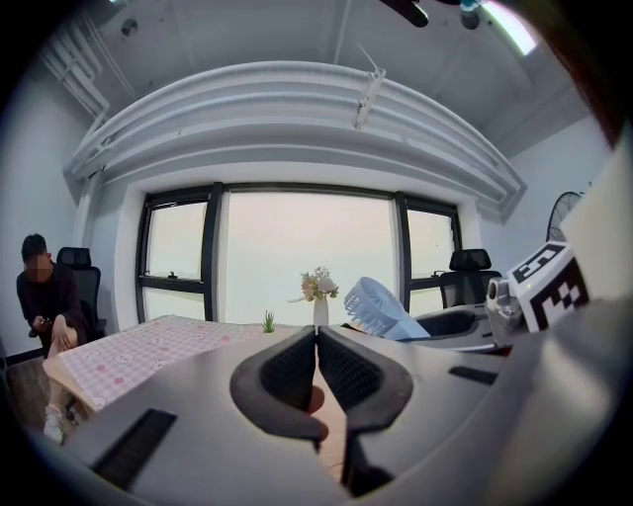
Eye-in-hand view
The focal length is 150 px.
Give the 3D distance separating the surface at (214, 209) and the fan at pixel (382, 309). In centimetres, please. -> approximately 138.5 centimetres
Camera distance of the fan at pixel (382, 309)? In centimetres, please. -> approximately 14.1 centimetres
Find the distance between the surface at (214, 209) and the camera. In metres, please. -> approximately 1.085 metres
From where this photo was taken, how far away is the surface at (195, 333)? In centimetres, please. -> approximately 56.0 centimetres
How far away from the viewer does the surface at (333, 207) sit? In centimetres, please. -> approximately 129.5 centimetres
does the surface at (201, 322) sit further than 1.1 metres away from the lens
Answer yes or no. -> no
